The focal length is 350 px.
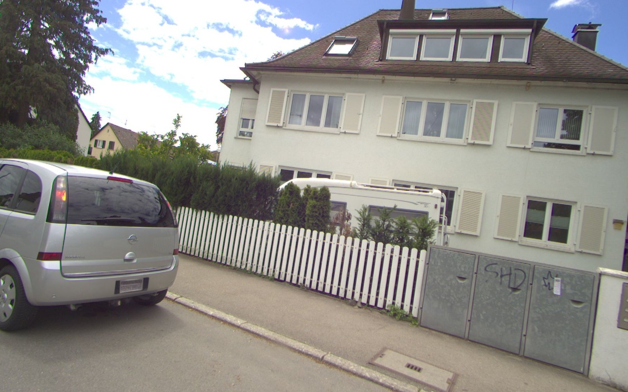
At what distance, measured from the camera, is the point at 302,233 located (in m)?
6.53

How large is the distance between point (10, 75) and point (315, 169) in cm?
1546

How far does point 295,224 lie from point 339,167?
634 cm

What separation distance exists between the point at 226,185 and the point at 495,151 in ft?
29.0

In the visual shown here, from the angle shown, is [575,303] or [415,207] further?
[415,207]

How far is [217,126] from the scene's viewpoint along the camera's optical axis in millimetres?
39210

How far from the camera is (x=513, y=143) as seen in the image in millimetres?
11347

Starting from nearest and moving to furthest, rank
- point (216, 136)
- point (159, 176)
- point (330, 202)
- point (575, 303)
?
point (575, 303) < point (330, 202) < point (159, 176) < point (216, 136)

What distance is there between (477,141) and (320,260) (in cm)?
797

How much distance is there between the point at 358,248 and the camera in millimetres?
5950

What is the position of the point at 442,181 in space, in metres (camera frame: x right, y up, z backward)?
(4.34, 0.46, -11.85)

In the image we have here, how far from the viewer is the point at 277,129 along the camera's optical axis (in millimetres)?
13764

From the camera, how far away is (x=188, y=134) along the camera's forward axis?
11317mm

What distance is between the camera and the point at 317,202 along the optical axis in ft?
21.9

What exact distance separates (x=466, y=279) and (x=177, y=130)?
9.87 metres

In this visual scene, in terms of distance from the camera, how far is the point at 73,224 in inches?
127

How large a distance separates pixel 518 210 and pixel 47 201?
1193 cm

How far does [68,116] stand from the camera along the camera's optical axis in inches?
731

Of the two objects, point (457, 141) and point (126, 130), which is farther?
point (126, 130)

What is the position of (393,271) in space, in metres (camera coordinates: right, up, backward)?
(1.28, -1.17, -5.60)

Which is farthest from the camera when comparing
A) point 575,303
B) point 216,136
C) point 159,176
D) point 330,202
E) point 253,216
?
point 216,136

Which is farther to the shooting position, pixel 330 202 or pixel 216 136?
pixel 216 136

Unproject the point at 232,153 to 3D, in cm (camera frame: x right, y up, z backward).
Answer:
(-361, 178, -1544)
